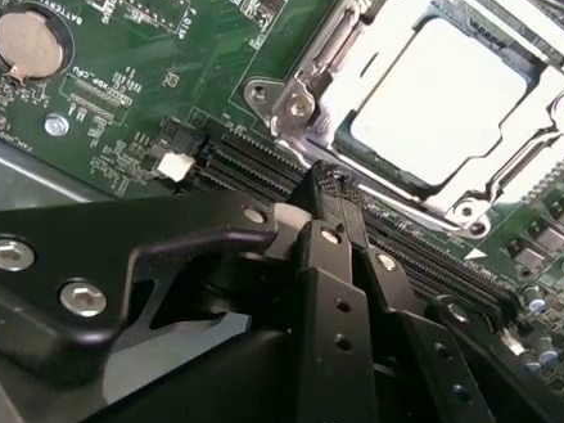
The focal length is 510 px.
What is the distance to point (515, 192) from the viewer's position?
0.18 meters

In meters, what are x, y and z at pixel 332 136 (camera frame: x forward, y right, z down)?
(0.163, 0.016, -0.024)

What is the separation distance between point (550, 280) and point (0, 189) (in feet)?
0.67

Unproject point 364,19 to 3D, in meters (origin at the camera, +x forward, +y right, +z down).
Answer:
(0.145, 0.023, -0.054)

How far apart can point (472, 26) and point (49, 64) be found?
0.413ft

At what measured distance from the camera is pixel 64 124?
17.2 cm

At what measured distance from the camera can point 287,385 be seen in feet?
0.24

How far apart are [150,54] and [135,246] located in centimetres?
9.4

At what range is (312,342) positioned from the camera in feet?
0.26

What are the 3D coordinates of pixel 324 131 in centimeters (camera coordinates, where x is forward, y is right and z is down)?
(16.2, 1.3, -2.5)

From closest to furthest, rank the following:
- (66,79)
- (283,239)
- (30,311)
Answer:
(30,311)
(283,239)
(66,79)

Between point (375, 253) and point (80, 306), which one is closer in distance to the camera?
point (80, 306)

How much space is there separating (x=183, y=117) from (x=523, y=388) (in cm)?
12.6

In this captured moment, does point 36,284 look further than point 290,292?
No

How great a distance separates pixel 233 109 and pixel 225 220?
73 mm

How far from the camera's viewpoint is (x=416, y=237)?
19.1cm

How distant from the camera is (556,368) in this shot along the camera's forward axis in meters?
0.23

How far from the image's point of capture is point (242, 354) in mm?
79

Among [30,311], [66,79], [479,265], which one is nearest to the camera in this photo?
[30,311]

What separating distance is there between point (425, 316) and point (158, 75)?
109 mm

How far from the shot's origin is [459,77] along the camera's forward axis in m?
0.15

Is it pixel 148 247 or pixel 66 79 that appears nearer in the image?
pixel 148 247

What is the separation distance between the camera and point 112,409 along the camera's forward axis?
62mm
